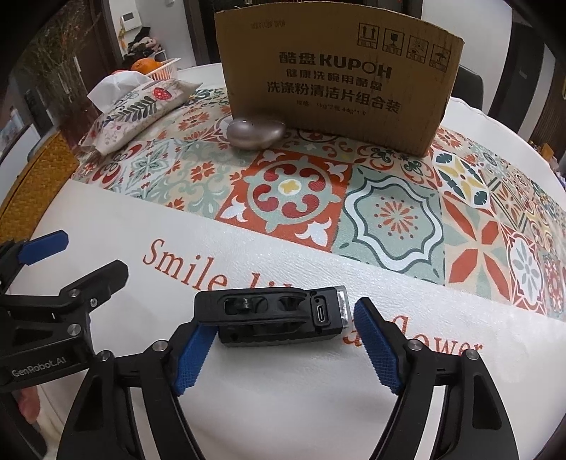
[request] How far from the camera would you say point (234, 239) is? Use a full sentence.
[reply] Along the camera's viewing axis, point (234, 239) is 6.1 inches out.
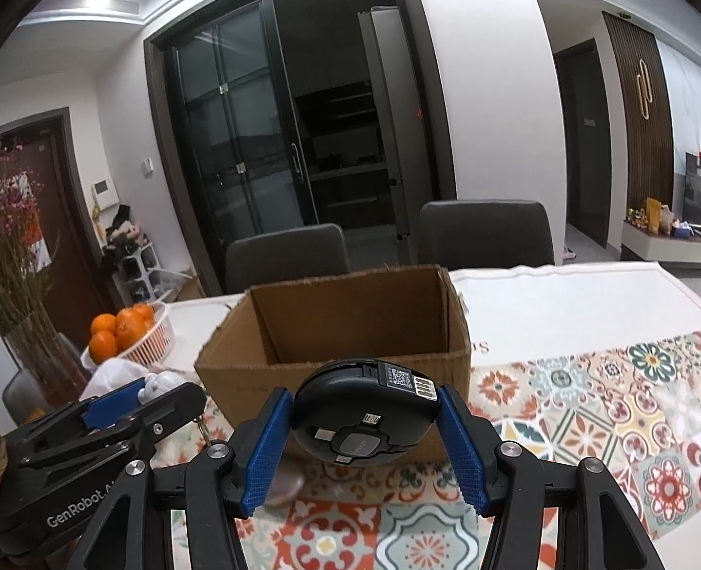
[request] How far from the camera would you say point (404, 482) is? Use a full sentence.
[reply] Along the camera's viewing axis, point (404, 482) is 9.6 inches out.
